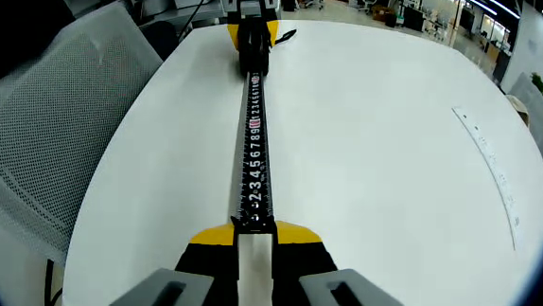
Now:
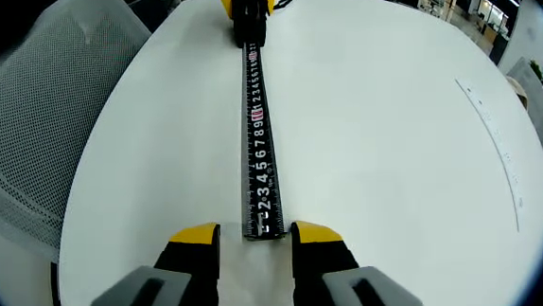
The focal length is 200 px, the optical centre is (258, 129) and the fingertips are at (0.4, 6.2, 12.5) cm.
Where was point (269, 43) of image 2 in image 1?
[272, 75]
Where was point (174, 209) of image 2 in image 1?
[182, 222]
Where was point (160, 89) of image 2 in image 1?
[170, 117]
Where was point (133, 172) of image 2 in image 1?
[145, 189]
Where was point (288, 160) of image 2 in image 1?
[285, 184]
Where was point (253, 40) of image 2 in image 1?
[257, 69]
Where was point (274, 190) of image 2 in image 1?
[266, 196]
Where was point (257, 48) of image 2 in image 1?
[260, 76]
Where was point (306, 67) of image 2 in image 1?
[305, 100]
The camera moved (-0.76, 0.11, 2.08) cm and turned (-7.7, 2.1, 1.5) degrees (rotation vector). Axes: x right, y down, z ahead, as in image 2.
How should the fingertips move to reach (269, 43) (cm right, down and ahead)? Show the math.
Match in image 1: (272, 75)
Lens distortion: small
Corrected for the turn = (272, 75) rotated by (7.7, -2.1, -1.5) degrees = (263, 45)
Disparity in x = 263 − 269 = -6 px, too small to triangulate
Depth ≈ 27.3 cm
Right of the camera ≈ 1.6 cm
Down from the camera ≈ -12.6 cm
Offset = (right, down, depth) − fingertips = (1.6, -12.6, 27.3) − (0.4, 6.2, 12.5) = (1.2, -18.8, 14.8) cm
Between the fingers? no
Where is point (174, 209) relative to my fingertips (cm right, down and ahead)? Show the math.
Match in image 1: (182, 222)
Lens distortion: too large to triangulate
Depth ≈ 13.6 cm
Right of the camera ≈ -6.4 cm
Down from the camera ≈ 6.2 cm
Offset = (right, down, depth) − fingertips = (-6.4, 6.2, 13.6) − (0.4, 6.2, 12.5) = (-6.8, 0.0, 1.1) cm
Between the fingers? no
